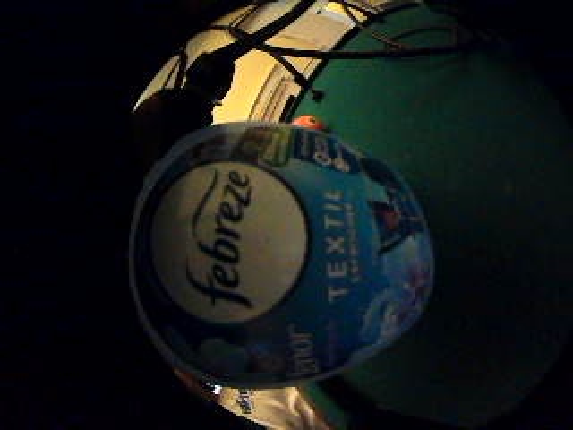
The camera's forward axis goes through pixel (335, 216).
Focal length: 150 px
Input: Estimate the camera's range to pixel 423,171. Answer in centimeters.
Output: Roughly 8.4 centimeters.
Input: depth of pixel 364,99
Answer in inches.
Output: Pixel 364,99 sits about 5.9 inches away.
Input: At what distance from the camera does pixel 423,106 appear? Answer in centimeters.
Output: I'd say 7.9 centimeters.
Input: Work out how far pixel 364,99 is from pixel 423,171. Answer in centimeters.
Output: Best guess: 14.3 centimeters.
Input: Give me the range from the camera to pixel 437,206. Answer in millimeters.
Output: It's 74 millimeters away.
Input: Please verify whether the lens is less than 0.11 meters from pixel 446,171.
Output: yes
